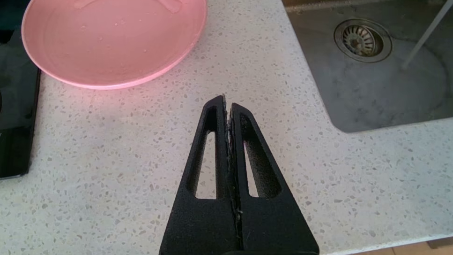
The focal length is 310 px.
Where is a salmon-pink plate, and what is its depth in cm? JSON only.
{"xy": [115, 18], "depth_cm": 36.8}
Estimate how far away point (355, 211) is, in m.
0.257
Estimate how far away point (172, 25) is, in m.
0.352
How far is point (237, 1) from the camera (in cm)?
36.9
